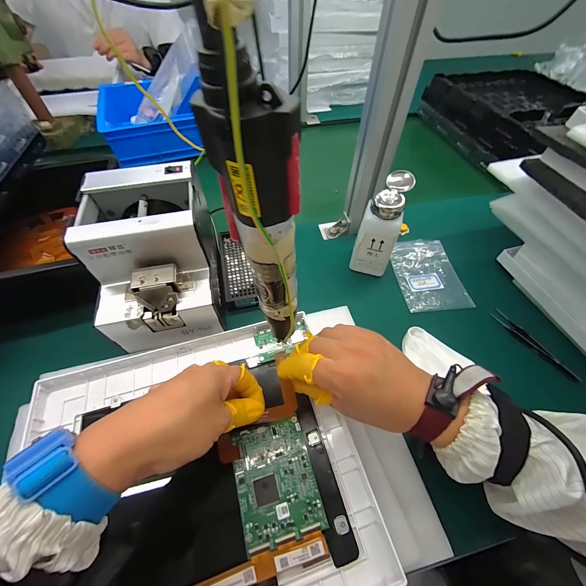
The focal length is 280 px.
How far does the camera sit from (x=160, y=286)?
0.962 ft

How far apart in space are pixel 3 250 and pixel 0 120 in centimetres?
20.1

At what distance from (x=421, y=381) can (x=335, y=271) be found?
0.765 ft

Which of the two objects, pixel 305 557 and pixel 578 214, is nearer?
pixel 305 557

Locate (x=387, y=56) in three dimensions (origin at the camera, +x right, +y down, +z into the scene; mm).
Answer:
(98, -245, 285)

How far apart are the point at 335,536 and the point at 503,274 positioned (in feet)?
1.394

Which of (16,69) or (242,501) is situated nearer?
(242,501)

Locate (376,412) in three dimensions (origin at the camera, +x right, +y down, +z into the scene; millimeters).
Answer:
(67, 96, 221)

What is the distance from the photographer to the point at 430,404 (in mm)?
222

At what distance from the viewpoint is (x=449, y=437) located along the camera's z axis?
8.54 inches

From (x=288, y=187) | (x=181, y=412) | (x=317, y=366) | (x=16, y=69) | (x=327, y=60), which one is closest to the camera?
(x=288, y=187)

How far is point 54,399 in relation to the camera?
0.306 m

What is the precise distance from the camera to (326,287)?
1.381 ft

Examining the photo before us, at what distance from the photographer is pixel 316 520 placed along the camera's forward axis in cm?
23.6

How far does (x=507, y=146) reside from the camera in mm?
560

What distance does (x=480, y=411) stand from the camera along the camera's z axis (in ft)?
0.708

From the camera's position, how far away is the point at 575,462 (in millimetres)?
185

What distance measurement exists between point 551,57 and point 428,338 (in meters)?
0.917

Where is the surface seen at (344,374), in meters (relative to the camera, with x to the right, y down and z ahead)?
(0.040, 0.064, 0.217)

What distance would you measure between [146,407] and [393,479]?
23.6 centimetres

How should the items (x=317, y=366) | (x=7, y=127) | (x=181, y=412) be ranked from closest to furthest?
(x=181, y=412), (x=317, y=366), (x=7, y=127)

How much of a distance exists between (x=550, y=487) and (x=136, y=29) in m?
1.378
